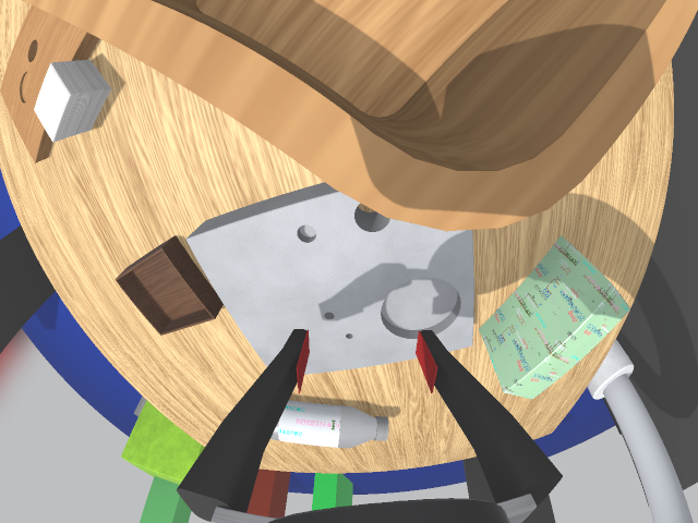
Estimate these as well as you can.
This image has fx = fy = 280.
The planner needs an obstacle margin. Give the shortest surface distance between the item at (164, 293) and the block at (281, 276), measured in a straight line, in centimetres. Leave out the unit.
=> 2.4
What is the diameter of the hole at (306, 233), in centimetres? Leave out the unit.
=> 1.1
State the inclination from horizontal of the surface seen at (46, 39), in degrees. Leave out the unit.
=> 0
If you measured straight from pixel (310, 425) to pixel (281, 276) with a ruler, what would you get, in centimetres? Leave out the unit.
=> 18.8
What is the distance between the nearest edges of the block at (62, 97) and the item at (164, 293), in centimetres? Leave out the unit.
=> 11.7
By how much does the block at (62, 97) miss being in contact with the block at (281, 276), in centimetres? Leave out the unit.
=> 13.0
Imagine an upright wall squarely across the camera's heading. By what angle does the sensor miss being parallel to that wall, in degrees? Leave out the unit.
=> 58
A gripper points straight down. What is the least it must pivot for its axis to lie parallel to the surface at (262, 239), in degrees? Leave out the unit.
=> 90
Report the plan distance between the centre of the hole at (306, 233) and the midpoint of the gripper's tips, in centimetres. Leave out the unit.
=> 6.4
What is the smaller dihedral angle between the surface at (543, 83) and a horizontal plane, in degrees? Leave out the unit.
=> 90
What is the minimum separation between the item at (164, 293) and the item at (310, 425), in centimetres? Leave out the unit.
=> 12.7
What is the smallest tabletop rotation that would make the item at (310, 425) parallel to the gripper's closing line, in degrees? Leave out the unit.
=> 4
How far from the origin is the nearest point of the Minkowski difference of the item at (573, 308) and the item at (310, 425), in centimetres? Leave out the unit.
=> 14.7
